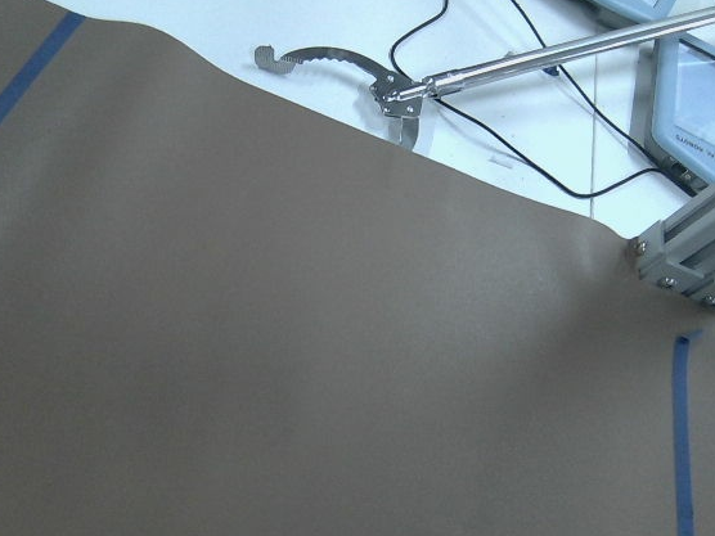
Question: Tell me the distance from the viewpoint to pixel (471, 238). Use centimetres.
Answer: 35.4

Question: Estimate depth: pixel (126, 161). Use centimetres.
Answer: 31.0

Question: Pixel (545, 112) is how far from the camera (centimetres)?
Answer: 60.4

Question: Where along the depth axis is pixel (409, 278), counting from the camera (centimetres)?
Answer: 32.7

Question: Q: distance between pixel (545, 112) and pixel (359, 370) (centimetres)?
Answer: 41.8

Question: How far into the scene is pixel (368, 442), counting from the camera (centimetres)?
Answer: 27.5

